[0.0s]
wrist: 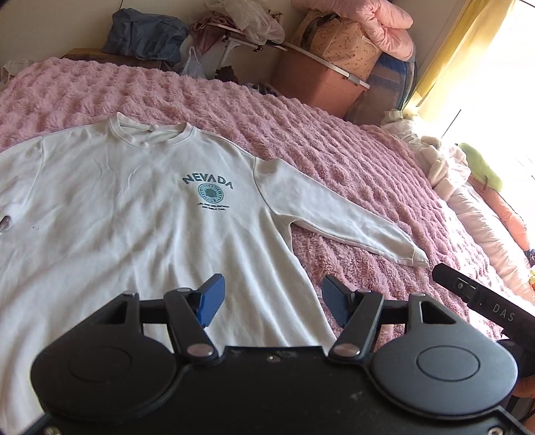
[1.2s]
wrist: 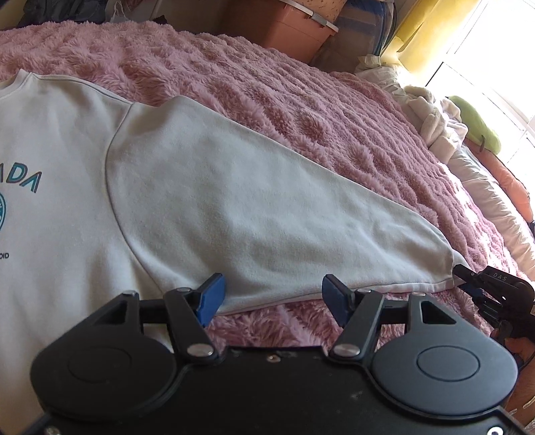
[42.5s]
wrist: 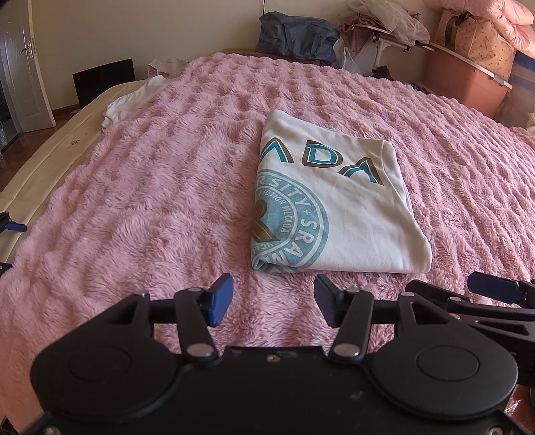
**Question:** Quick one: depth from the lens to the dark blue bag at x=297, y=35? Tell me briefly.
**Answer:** 1253 mm from the camera.

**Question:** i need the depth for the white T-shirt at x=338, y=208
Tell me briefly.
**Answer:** 328 mm, roughly.

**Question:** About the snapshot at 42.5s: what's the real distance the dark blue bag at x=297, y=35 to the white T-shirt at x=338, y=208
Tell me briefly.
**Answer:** That's roughly 1459 mm.

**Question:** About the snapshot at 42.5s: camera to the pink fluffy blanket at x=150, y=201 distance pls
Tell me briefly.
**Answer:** 341 mm.

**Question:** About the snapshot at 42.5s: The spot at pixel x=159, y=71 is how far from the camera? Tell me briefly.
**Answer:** About 1449 mm from the camera.

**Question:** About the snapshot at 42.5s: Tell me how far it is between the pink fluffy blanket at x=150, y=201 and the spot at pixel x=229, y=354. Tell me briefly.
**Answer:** Straight line: 335 mm.

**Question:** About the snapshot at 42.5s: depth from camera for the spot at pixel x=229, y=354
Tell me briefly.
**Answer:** Roughly 61 mm from the viewpoint.

